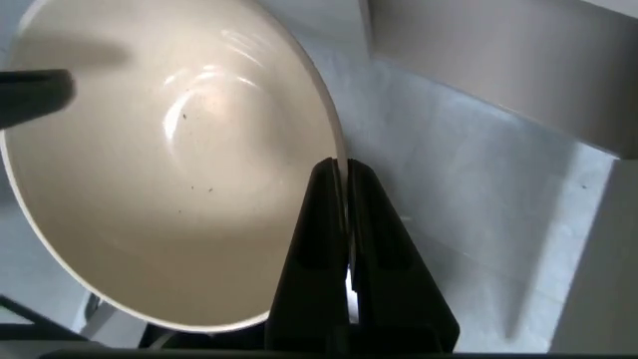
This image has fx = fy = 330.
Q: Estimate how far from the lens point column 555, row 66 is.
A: ~0.44m
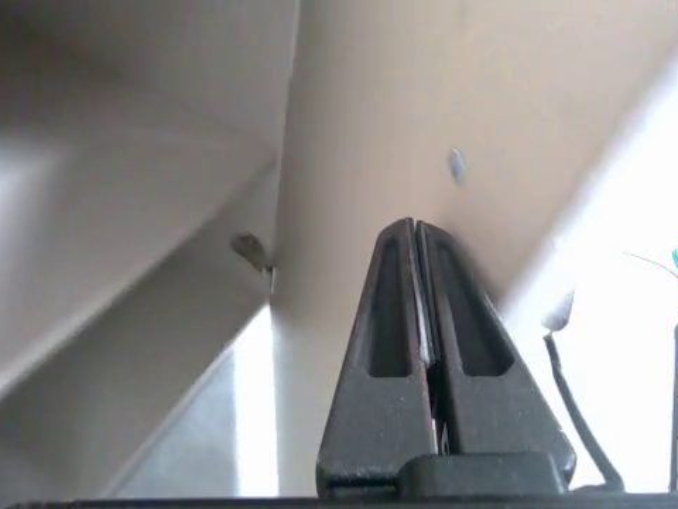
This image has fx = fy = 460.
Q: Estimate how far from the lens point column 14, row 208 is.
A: ~0.42m
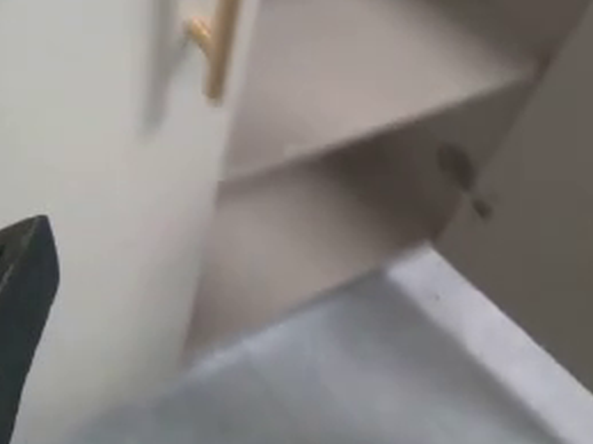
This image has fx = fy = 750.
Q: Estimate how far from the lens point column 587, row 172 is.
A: ~0.76m
